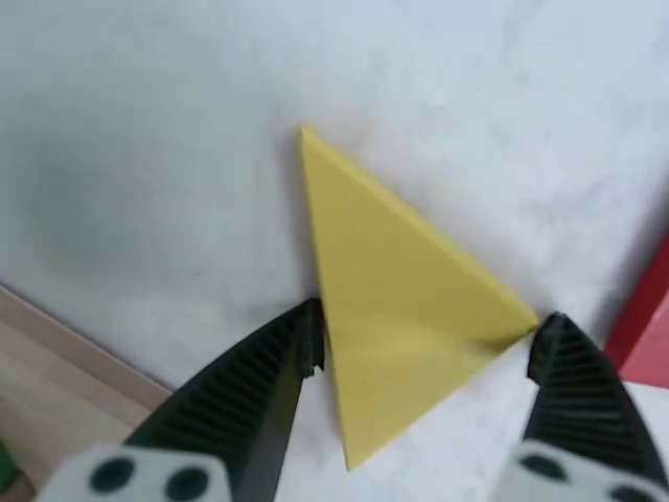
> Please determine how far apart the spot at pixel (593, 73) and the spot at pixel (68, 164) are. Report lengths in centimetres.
11.3 cm.
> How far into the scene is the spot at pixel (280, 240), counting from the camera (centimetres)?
11.3 cm.
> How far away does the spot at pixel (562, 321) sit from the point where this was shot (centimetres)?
11.0 cm.
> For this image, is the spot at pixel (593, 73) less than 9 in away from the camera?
Yes.
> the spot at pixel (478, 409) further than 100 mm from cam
Yes.
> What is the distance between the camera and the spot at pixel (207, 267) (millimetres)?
119 mm.
